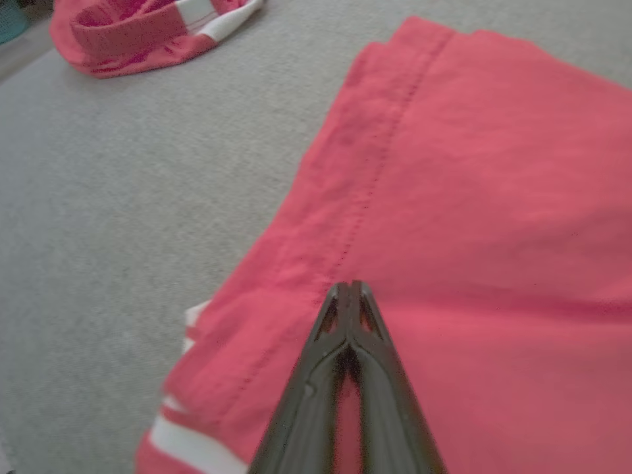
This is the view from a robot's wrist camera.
Tell me the distance from the camera to point (79,261).
Options: 12 inches | 6 inches | 3 inches | 2 inches
6 inches
Which of point (395,137) and point (112,183) is at the greater distance from the camera?
Options: point (395,137) | point (112,183)
point (112,183)
How far does point (505,135) lie from the point of view of this shot?
Options: 19 inches | 5 inches | 12 inches | 8 inches
5 inches
Find the distance between point (373,149) and the camera.
Options: 11 inches | 5 inches
5 inches
If I drew a straight line from point (395,137) to point (135,134), how long would it be?
Options: 3 inches | 5 inches
5 inches
what depth is point (332,167) at
Options: 10 inches | 5 inches | 35 inches | 19 inches
5 inches
